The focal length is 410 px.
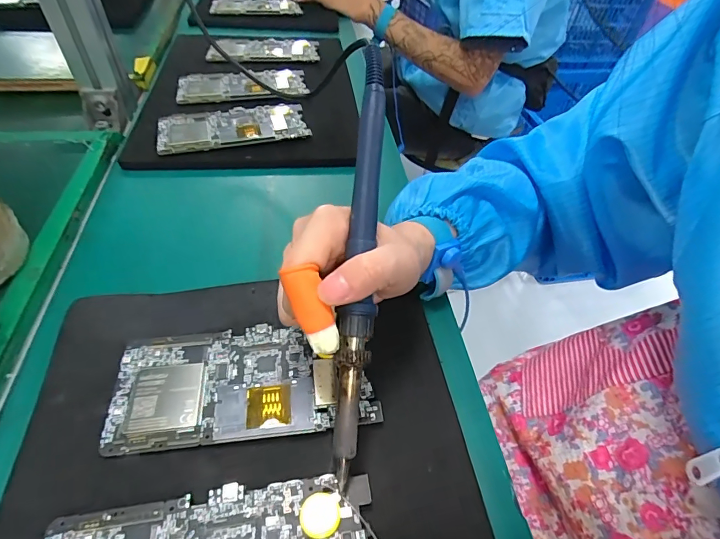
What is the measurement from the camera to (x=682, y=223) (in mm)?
257

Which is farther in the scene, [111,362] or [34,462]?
[111,362]

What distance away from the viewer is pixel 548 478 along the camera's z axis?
30.4cm

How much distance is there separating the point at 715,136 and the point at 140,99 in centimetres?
57.2

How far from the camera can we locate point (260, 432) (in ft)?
0.761

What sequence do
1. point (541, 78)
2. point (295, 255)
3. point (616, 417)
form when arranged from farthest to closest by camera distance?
point (541, 78)
point (616, 417)
point (295, 255)

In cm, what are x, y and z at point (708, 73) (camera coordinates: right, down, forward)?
(20.4, -11.5, 24.0)

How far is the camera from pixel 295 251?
208mm

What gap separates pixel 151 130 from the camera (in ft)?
1.460

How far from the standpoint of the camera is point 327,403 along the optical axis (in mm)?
245

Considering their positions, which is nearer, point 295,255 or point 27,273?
point 295,255

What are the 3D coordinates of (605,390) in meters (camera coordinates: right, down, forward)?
(0.182, 0.090, 0.304)

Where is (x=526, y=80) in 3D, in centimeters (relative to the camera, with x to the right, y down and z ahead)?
(34.9, -39.6, 86.0)

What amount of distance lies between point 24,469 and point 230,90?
432 millimetres

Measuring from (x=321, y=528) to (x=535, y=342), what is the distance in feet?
2.929

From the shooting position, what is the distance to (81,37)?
0.410 metres

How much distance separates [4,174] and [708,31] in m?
0.566

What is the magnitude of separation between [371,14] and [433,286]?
656mm

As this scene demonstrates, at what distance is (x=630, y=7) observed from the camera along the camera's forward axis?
4.664ft

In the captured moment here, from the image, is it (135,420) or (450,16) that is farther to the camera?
(450,16)

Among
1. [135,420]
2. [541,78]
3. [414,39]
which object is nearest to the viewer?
[135,420]

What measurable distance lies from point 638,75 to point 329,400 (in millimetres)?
279

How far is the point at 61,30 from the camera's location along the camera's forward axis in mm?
404
